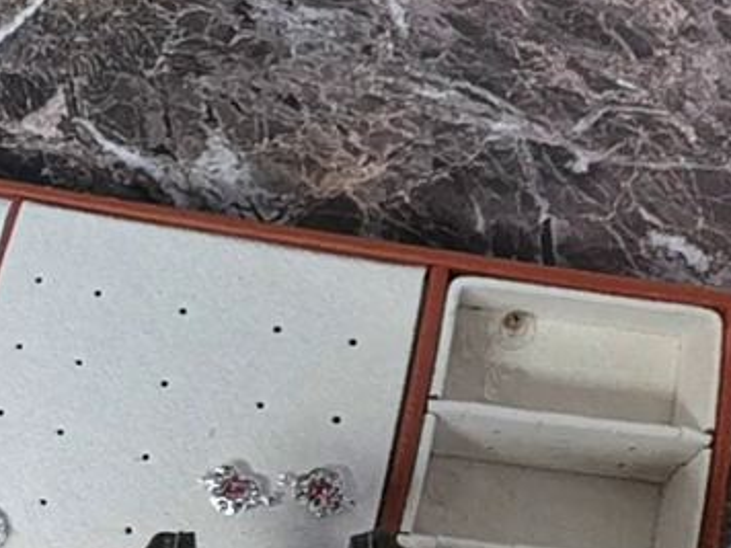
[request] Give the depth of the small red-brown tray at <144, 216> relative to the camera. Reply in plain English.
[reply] It's about 0.137 metres away.
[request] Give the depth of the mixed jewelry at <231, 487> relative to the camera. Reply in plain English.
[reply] It's about 0.121 metres away.
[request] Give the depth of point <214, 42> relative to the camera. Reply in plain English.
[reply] It's about 0.174 metres away.
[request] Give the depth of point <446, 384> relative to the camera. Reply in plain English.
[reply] It's about 0.139 metres away.
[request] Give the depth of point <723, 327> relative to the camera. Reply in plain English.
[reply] It's about 0.124 metres away.
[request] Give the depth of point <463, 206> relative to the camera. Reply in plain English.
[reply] It's about 0.157 metres away.
